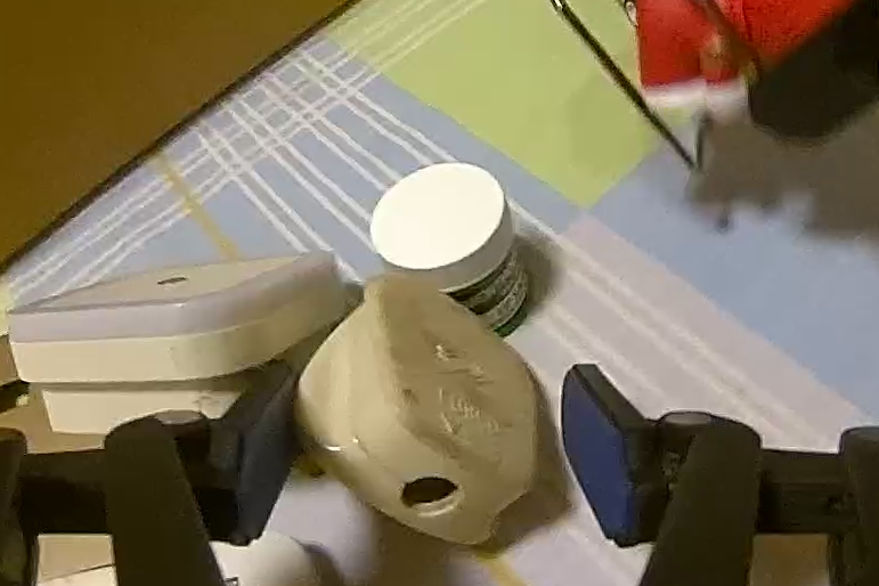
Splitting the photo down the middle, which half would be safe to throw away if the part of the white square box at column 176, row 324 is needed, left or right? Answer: Right
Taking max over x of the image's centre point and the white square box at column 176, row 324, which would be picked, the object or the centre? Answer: The centre
